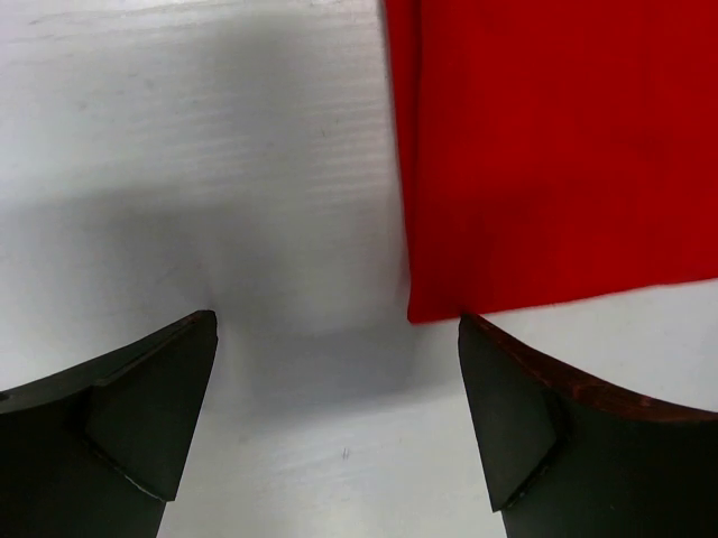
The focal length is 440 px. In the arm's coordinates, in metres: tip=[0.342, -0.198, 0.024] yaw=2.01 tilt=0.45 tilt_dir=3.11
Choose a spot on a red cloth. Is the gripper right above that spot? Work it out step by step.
Red cloth: at (557, 120)
Where the gripper would land: (329, 305)
Gap right in the picture ≈ 0.070 m
Gap up in the picture ≈ 0.063 m
Picture right, in the arm's axes = (cos(yaw), sin(yaw)) = (cos(2.01), sin(2.01)) = (-0.425, 0.905)
Picture up, in the arm's axes = (-sin(yaw), cos(yaw)) = (-0.905, -0.425)
Move = gap right × picture right + gap up × picture up = 0.070 × (-0.425, 0.905) + 0.063 × (-0.905, -0.425) = (-0.087, 0.037) m
New position = tip + move = (0.342, -0.198) + (-0.087, 0.037) = (0.255, -0.161) m
Length of the move = √((-0.087)² + 0.037²) = 0.095 m
Lined up (within 0.02 m)? 0.095 ≥ 0.02, so no
